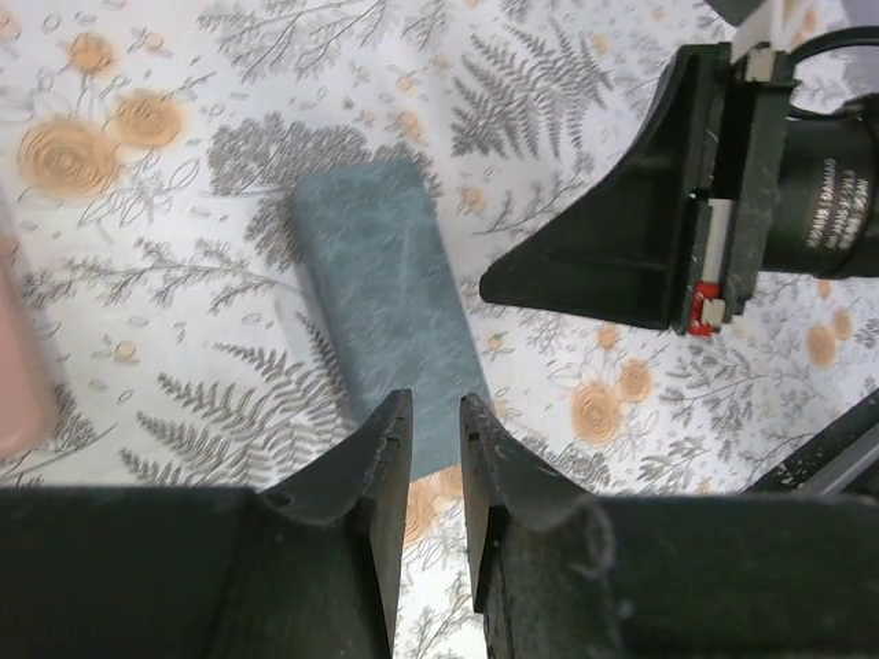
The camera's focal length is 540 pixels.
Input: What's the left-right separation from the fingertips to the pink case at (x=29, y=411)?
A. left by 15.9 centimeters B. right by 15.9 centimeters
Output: A.
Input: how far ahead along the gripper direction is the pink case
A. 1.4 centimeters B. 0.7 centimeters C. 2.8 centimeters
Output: C.
